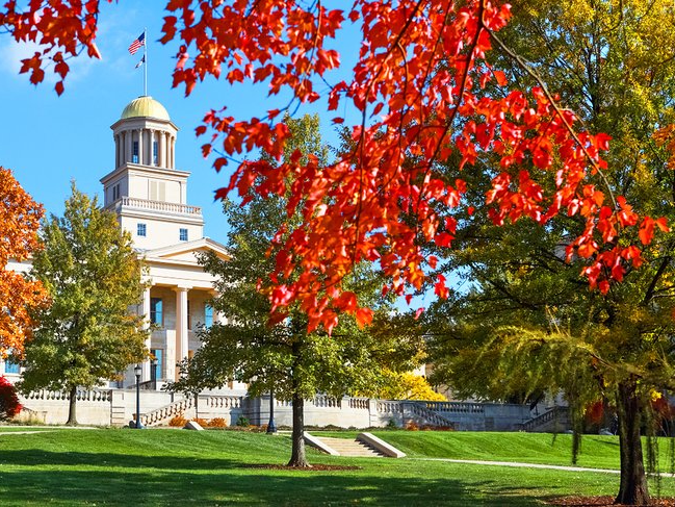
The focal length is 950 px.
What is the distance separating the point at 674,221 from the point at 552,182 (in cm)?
212

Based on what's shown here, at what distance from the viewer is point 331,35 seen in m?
7.66

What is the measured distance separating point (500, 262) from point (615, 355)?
3.25m

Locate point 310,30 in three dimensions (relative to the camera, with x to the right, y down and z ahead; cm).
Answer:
(-21, -175, 748)

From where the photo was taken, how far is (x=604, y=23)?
17.7 metres

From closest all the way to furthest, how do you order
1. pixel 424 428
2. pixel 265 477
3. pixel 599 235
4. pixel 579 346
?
pixel 579 346 → pixel 599 235 → pixel 265 477 → pixel 424 428

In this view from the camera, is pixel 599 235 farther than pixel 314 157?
Yes

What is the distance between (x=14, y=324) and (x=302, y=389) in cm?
814

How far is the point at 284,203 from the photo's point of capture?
29.2 metres

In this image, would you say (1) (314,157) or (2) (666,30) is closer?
(1) (314,157)

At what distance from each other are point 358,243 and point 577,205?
208cm

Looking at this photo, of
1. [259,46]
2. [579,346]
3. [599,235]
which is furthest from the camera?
[599,235]

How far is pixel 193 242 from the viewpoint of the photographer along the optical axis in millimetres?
74531

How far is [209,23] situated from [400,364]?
50.2 feet

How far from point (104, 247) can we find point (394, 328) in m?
30.1

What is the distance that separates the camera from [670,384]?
1158 centimetres

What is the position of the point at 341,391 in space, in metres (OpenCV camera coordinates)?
(0.12, 4.09, 28.05)

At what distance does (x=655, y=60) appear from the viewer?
55.2 feet

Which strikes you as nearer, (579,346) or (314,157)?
(314,157)

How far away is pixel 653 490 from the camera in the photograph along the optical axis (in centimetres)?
2139

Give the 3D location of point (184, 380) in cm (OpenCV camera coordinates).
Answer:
(-473, 392, 2936)

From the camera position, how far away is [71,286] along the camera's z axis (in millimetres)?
44722

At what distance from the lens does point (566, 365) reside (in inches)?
507
